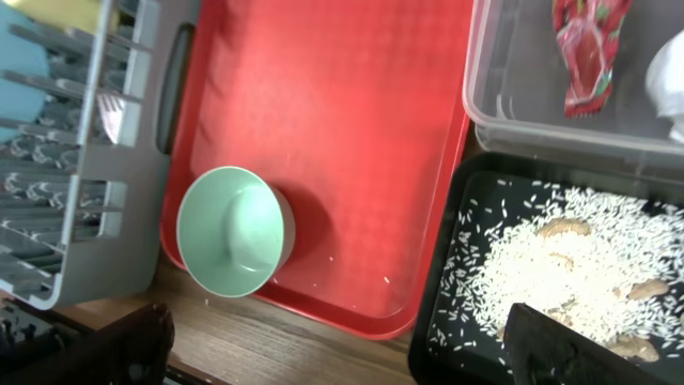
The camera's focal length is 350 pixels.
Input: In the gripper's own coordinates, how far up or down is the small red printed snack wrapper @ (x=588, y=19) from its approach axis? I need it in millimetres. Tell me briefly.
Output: Move 81 millimetres up.
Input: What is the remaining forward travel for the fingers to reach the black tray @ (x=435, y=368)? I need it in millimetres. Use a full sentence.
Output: The fingertips would come level with the black tray @ (x=435, y=368) after a forward move of 125 millimetres.
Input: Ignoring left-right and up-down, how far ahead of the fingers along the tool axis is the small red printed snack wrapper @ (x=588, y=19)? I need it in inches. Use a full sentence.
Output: Moving straight along its axis, the tool tip reaches the level of the small red printed snack wrapper @ (x=588, y=19) after 8.3 inches.
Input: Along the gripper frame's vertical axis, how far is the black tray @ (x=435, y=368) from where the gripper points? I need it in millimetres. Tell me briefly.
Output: It's 177 millimetres down in the gripper's frame.
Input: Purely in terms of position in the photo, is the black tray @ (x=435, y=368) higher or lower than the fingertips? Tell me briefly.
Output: In the photo, the black tray @ (x=435, y=368) appears lower than the fingertips.
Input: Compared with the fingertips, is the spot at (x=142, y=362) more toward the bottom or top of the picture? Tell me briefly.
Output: The spot at (x=142, y=362) is nearer the bottom of the picture than the fingertips.
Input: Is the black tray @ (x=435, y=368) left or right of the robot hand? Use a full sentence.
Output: To grasp the black tray @ (x=435, y=368), the jaws have to slide right.
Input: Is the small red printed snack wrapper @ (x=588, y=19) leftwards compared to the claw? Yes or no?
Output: no
